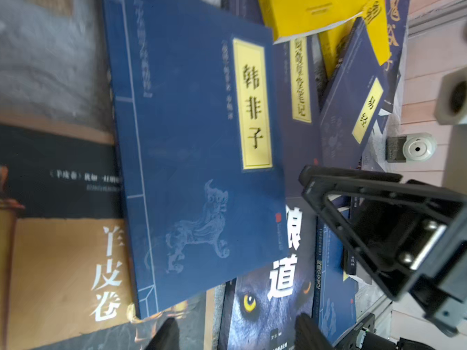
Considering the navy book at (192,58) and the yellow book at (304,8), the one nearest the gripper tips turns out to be the navy book.
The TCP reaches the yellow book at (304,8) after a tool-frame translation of 7 cm to the right, 14 cm up and 22 cm forward.
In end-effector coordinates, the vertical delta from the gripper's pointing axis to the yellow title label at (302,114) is 5 cm up.
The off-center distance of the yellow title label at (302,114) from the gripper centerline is 7 cm to the right.
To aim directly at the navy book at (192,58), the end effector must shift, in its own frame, up.
